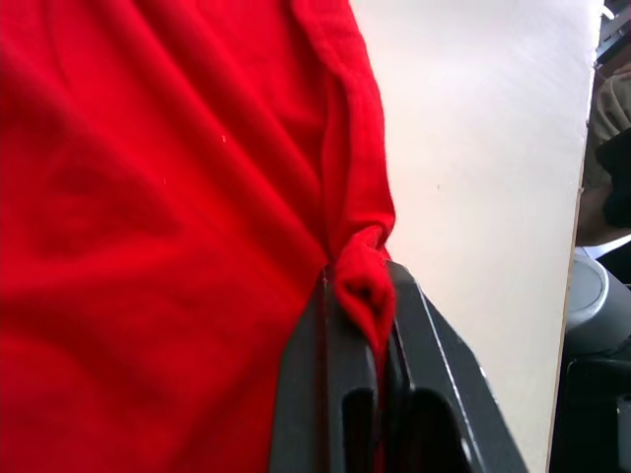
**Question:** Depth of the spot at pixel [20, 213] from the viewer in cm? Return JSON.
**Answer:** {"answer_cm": 9.7}

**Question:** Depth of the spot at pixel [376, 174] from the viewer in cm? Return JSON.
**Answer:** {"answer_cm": 10.9}

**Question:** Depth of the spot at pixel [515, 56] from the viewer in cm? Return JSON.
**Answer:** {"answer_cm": 22.4}

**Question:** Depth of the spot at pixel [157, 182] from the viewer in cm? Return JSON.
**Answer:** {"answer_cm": 10.4}

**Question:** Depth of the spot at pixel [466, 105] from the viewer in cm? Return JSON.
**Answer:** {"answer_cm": 19.1}

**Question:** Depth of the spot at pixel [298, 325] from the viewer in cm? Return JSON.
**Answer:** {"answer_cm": 6.8}

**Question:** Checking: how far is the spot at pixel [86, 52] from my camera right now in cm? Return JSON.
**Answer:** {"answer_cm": 11.9}

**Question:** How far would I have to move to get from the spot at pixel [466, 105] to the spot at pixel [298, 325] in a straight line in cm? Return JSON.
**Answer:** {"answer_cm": 16.7}

